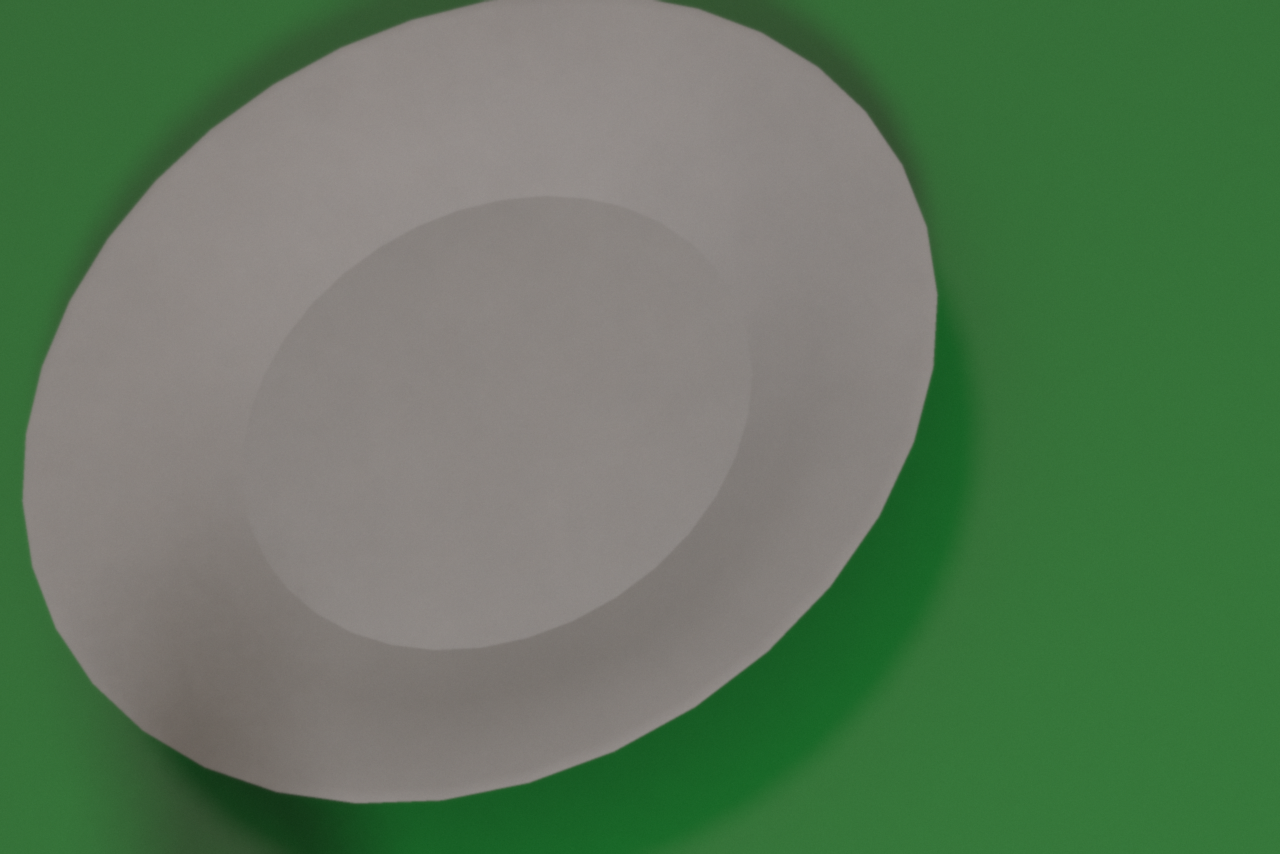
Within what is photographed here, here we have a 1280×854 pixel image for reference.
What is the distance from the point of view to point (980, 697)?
612mm

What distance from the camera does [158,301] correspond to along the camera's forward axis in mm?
707

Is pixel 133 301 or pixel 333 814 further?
pixel 133 301

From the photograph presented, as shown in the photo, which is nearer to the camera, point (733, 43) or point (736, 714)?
point (736, 714)

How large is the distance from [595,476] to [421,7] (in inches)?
6.04

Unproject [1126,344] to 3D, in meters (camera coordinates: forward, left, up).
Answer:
(0.647, -0.101, 0.017)

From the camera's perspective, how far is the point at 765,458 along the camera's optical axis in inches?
25.52

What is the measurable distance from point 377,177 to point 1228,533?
0.718 feet

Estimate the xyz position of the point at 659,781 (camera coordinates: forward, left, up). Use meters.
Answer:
(0.622, -0.004, -0.071)

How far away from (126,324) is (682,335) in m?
0.129

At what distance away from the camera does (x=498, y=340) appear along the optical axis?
2.260 ft

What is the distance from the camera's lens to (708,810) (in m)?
0.616

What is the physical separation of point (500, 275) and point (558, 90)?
46 millimetres

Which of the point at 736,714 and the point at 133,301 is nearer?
the point at 736,714

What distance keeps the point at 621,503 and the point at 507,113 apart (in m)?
0.109

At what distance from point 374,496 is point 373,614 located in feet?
0.098

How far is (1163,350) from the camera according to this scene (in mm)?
644

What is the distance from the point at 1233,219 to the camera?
0.656 meters

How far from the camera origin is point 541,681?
24.84 inches

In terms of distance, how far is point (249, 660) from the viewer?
2.140 ft

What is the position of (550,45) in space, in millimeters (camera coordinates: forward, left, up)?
(713, 21, 87)
